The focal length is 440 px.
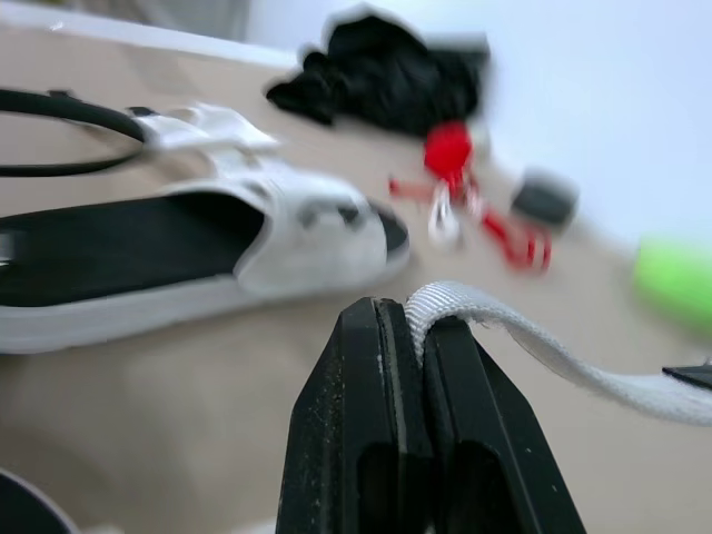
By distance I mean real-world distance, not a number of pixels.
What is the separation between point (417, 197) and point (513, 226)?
0.335ft

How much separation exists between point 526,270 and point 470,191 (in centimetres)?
10.7

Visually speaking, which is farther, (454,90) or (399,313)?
(454,90)

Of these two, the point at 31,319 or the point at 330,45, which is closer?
the point at 31,319

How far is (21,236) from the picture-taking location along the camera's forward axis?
0.619 feet

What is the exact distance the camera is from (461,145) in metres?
0.45

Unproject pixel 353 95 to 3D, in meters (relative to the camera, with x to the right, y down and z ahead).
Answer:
(-0.006, -0.207, 0.515)

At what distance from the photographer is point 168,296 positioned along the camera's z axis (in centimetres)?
19.7

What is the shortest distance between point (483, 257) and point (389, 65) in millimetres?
303

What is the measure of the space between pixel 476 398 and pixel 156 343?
188 millimetres

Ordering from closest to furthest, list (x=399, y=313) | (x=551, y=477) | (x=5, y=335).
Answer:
(x=551, y=477) → (x=399, y=313) → (x=5, y=335)

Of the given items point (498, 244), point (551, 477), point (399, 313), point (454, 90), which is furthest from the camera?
point (454, 90)

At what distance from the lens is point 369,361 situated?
0.217 ft

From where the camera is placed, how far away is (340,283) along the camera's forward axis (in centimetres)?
25.2

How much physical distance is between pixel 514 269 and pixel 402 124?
260 mm

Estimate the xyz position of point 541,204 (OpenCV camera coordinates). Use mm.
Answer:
(191, -67, 449)

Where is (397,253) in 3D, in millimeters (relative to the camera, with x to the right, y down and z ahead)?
(25, -10, 279)

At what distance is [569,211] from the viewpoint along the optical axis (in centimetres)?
45.2

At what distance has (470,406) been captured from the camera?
6.0 centimetres

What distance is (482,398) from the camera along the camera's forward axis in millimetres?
62

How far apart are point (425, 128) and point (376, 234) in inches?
13.69

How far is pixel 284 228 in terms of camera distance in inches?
7.96

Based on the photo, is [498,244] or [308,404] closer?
[308,404]
